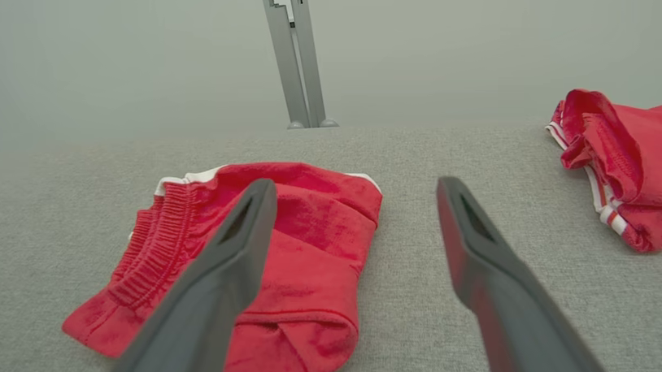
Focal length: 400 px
Figure out whether the point at 524,23 or the point at 624,142 is nearer the camera. Reply in plain English.
Answer: The point at 624,142 is in front.
What's the distance from my viewpoint to the point at 28,254, in cm? Roughly is fine. Reply in plain English.
Answer: About 34 centimeters from the camera.
Which of these is closer to the viewer: the point at 389,341 or the point at 470,227? Reply in plain English.
Answer: Pretty sure it's the point at 470,227.
Based on this photo, what's the distance between the point at 470,227 and the point at 389,341, in cm? Roughly is fine. Reply in plain English.
Answer: ~16 centimeters
What's the camera depth reading for the point at 559,82, in cm? Roughly is fine. Reply in plain English.
Answer: It's roughly 70 centimeters from the lens.
Give me the range from the camera to the point at 141,280. Use cm. Roughly is fine. Reply in plain English.
Answer: Around 23 centimeters.
